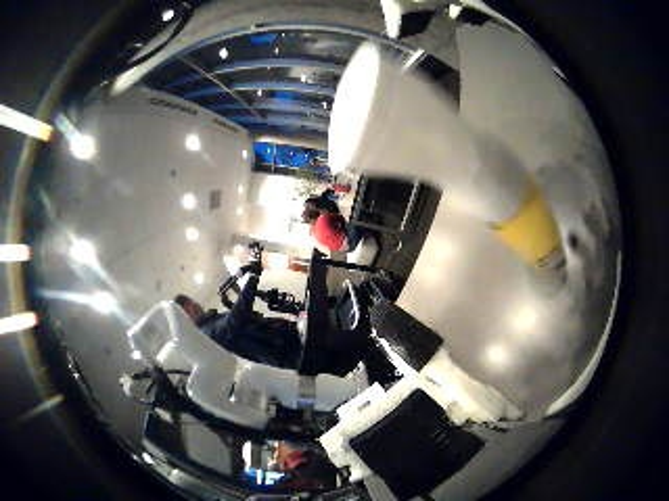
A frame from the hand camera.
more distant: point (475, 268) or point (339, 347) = point (339, 347)
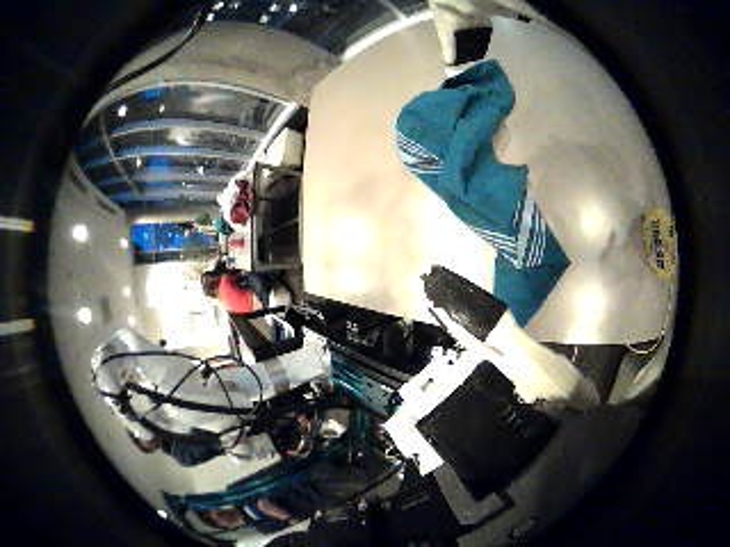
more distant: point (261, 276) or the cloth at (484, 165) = point (261, 276)
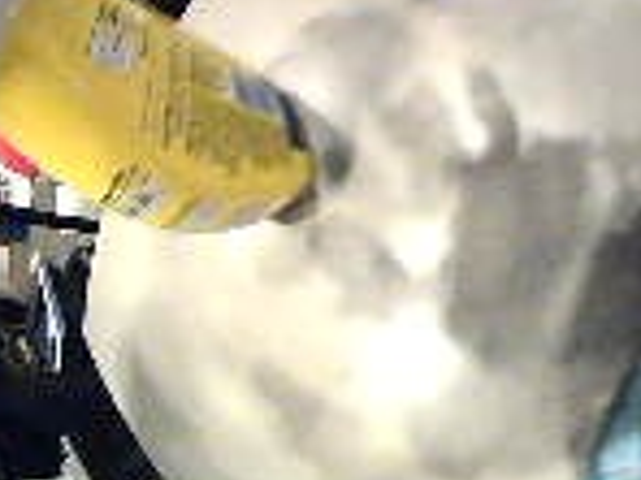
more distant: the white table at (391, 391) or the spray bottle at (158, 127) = white table
